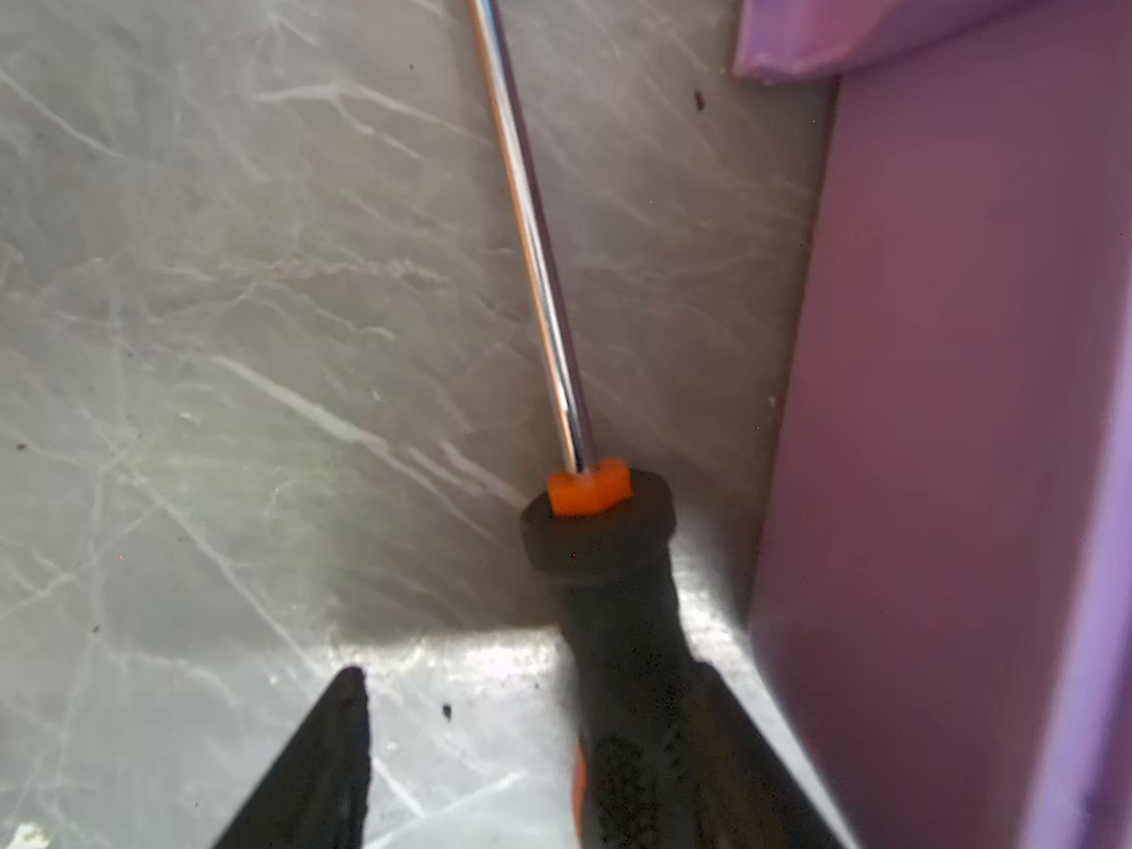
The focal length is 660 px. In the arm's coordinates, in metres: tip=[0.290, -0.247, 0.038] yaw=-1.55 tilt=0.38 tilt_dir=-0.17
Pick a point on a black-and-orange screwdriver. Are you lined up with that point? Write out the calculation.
Black-and-orange screwdriver: at (598, 520)
Going straight down, the gripper lands at: (509, 612)
Offset right in the picture: about 0.012 m
Offset up in the picture: about 0.023 m
Picture right, in the arm's axes = (cos(yaw), sin(yaw)) = (cos(-1.55), sin(-1.55)) = (0.021, -1.000)
Picture up, in the arm's axes = (-sin(yaw), cos(yaw)) = (1.000, 0.021)
Move = offset right * picture right + offset up * picture up = 0.012 * (0.021, -1.000) + 0.023 * (1.000, 0.021) = (0.023, -0.012) m
New position = tip + move = (0.290, -0.247) + (0.023, -0.012) = (0.313, -0.259) m
Distance to move = sqrt(0.023^2 + (-0.012)^2) = 0.026 m
Lined up (within 0.02 m)? 0.026 >= 0.02, so no
